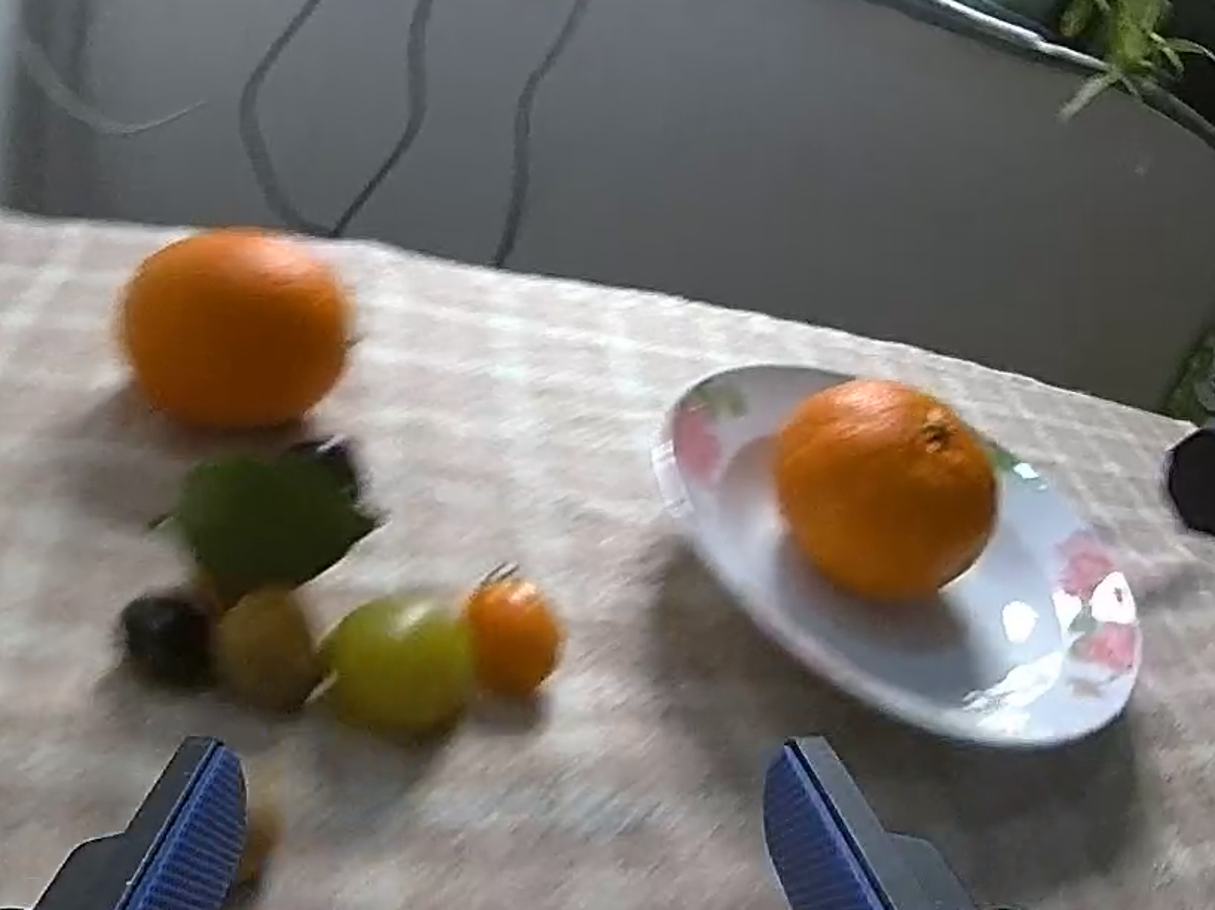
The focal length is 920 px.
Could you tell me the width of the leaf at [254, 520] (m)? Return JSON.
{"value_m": 0.031}
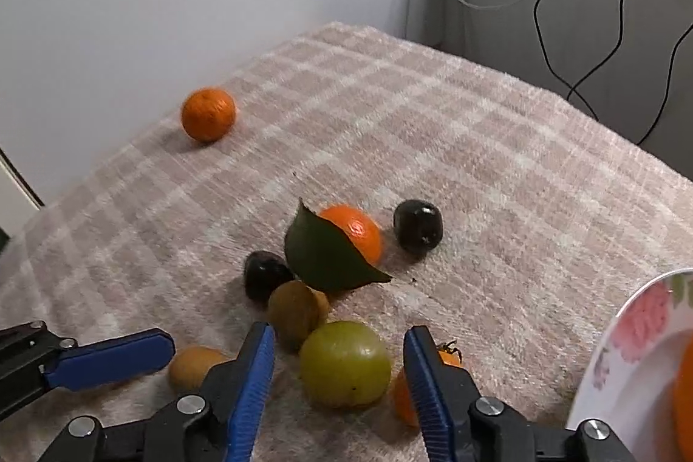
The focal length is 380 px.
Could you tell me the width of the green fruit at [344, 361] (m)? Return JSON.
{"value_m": 0.033}
